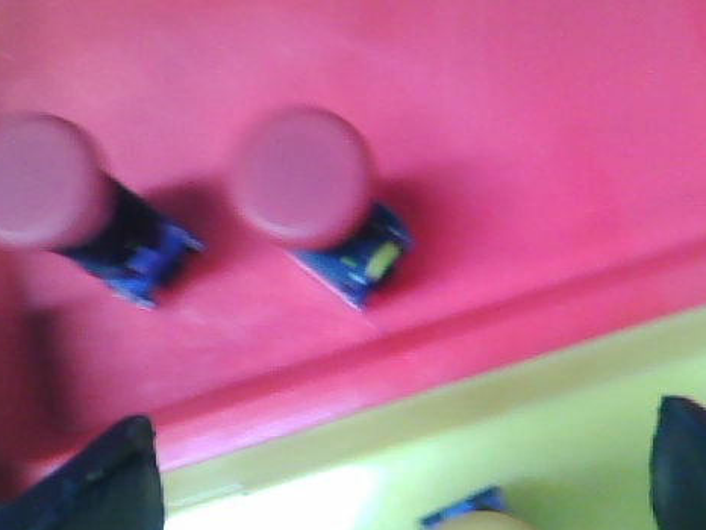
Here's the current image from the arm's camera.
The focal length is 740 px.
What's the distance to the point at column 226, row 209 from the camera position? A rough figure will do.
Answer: 275mm
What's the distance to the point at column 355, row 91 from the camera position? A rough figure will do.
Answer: 279mm
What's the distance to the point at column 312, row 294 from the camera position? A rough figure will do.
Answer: 261mm
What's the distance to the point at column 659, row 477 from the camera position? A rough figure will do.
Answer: 111mm
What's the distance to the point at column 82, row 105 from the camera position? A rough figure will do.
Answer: 294mm
